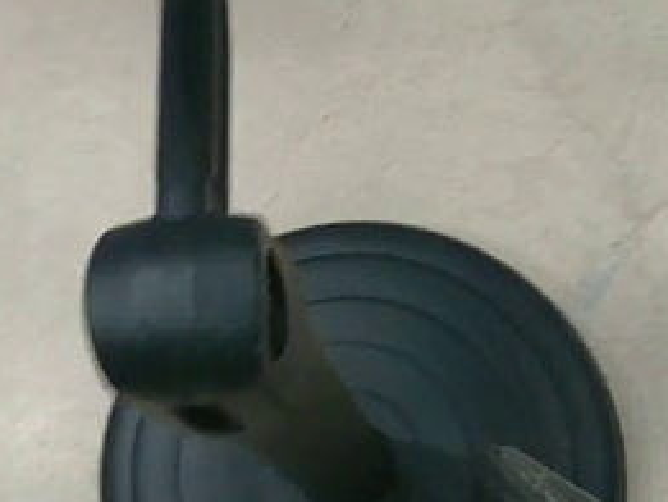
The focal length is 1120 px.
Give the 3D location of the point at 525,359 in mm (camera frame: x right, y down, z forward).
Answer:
(39, 23, 236)

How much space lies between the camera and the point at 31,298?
10.52 inches

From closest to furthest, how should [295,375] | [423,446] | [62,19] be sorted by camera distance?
[295,375] < [423,446] < [62,19]

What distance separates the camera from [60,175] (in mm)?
276

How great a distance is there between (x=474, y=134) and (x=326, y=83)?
3.8 cm

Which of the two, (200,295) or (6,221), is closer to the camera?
(200,295)

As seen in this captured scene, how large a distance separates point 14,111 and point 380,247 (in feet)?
0.342

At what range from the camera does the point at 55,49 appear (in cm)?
28.7

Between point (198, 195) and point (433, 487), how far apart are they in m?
0.134

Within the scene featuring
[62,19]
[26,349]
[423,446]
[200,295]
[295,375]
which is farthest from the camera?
[62,19]

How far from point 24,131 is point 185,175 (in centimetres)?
18.4

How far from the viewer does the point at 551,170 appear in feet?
0.856

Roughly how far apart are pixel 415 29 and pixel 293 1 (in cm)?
3.2

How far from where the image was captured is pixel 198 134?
11.2 centimetres

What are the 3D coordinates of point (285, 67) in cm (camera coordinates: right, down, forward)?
(-1.3, -4.4, 27.7)

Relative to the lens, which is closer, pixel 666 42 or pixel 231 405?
pixel 231 405

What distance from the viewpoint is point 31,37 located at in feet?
0.950

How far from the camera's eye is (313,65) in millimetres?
277

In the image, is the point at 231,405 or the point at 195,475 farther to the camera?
the point at 195,475

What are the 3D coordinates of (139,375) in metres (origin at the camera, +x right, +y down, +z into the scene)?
(-0.018, 0.012, 0.102)

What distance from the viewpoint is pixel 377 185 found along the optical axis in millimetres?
265

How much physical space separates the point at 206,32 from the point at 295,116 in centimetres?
16.2

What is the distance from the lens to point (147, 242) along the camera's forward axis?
0.103m
